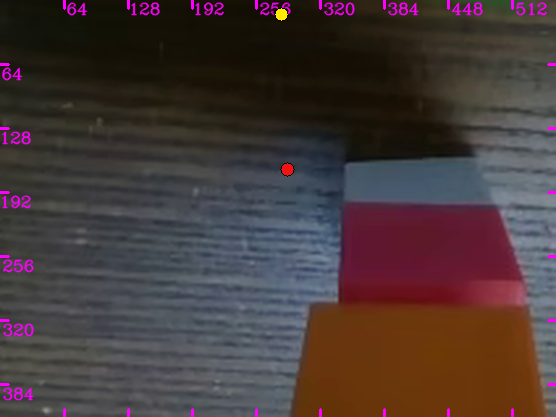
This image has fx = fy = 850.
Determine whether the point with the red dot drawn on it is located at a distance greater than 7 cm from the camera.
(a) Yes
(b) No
(a) Yes
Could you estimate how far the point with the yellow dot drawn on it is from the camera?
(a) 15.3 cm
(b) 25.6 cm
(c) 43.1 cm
(a) 15.3 cm
